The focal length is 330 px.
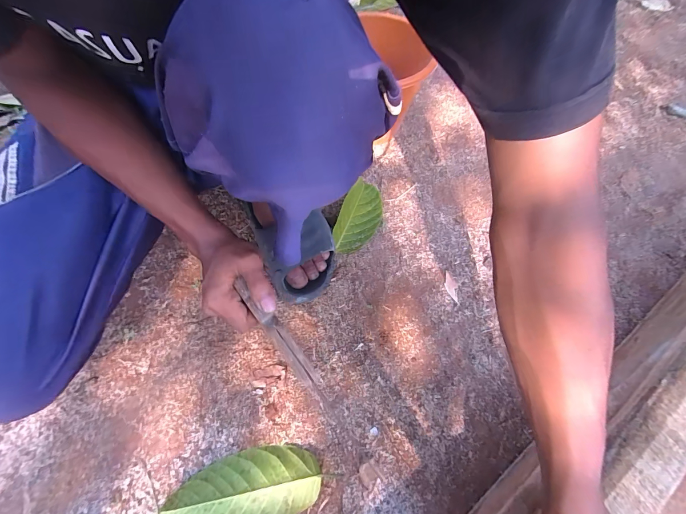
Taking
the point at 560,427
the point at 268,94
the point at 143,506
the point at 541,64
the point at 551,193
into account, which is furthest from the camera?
the point at 143,506

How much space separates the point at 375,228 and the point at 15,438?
22.64 inches

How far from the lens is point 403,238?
58.4 centimetres

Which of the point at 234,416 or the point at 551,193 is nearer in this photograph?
the point at 551,193

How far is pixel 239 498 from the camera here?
14.54 inches

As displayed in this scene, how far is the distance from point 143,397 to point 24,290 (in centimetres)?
20.0

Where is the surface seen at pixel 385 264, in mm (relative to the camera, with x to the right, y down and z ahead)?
(72, 13, 558)

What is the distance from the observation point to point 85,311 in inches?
14.40

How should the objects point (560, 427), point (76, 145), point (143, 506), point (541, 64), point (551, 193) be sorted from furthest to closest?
point (143, 506), point (76, 145), point (560, 427), point (551, 193), point (541, 64)

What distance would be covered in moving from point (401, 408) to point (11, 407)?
42.9 cm

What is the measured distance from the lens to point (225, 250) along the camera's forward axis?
1.150 feet

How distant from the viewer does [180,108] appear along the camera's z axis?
0.173 meters

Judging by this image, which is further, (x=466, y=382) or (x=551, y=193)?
(x=466, y=382)

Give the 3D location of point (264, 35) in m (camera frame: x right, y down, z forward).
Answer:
(-0.036, -0.103, 0.152)

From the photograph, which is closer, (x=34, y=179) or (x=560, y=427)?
(x=560, y=427)

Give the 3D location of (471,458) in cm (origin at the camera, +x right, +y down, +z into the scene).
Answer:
(16.1, 25.3, 41.0)

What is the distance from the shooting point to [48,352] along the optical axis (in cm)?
33.8

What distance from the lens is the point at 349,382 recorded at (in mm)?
457

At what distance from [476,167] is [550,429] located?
526 millimetres

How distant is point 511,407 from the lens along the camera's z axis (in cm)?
44.0

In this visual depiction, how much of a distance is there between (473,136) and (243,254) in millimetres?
592

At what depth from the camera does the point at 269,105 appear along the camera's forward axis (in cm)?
16.1

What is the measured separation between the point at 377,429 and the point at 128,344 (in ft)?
1.227
